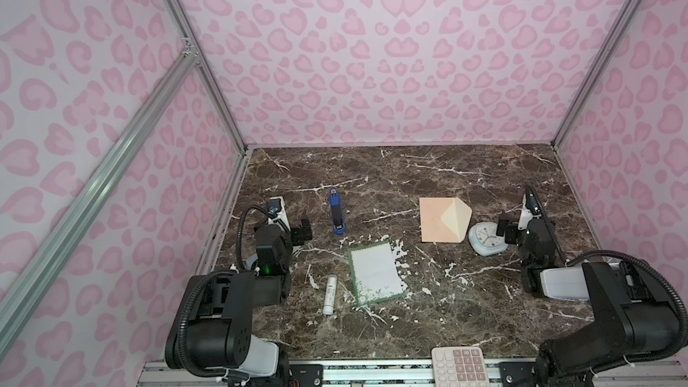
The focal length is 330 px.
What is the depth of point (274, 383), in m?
0.684
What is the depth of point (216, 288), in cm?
51.6
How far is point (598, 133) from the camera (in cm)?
105.4
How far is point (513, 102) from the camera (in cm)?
113.1
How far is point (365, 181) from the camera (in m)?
1.131
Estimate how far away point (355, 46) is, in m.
0.983
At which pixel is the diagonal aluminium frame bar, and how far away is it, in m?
(47, 252), 0.534 m
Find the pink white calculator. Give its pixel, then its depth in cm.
(463, 384), 72.5 cm
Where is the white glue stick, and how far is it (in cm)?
(329, 300), 84.9 cm
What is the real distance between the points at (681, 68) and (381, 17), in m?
0.737
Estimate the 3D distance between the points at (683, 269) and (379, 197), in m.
0.791
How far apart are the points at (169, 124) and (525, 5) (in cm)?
100.4
